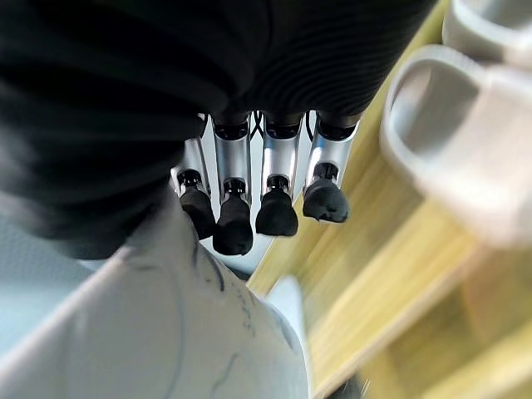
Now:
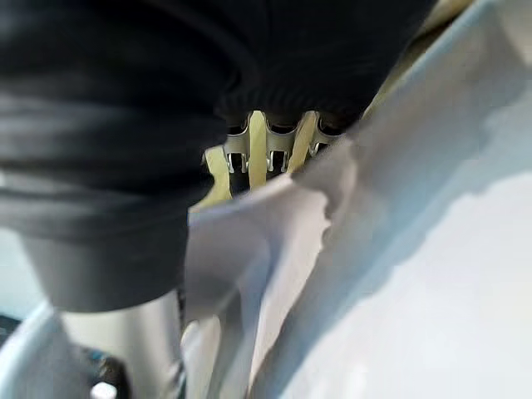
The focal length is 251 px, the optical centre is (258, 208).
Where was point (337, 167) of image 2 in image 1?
[370, 214]
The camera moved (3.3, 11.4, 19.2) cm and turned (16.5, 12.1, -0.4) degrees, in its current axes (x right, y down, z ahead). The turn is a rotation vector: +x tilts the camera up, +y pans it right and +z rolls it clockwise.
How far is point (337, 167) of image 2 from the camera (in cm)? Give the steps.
In image 1: (370, 214)
Lens distortion: small
Corrected for the turn = (370, 214) rotated by (-16.5, -12.1, 0.4) degrees = (314, 287)
Disparity in y = 287 - 167 = 120 px
Pixels from centre = 287 - 208 = 79 px
Depth = (focal length * move down - pixels from centre * move ahead) / disparity = (251 * 11.4 - 79 * 19.2) / 120 = (2861.4 - 1516.8) / 120 = 1344.6 / 120 = 11.2 cm
